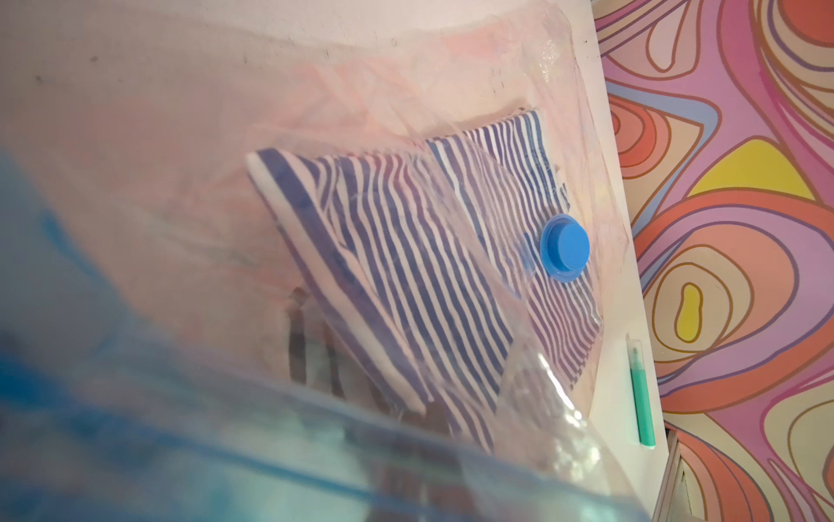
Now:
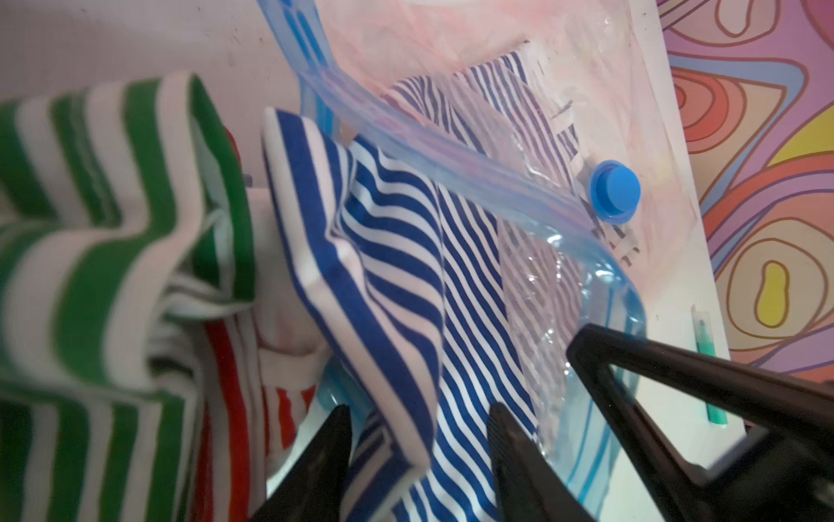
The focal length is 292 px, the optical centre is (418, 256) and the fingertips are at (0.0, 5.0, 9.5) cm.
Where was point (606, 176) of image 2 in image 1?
[557, 234]
